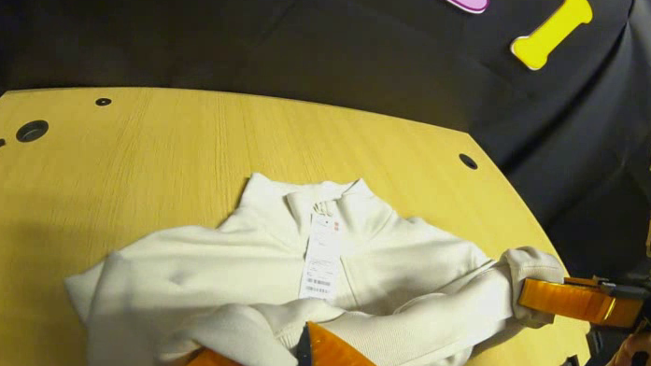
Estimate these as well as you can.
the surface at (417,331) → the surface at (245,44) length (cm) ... 44.7
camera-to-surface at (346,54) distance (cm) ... 44.7
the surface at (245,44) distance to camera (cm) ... 39.2
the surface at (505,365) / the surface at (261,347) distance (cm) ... 38.1
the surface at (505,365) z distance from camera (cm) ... 27.3
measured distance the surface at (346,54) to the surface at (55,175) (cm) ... 47.2
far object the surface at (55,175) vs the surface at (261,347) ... surface at (55,175)
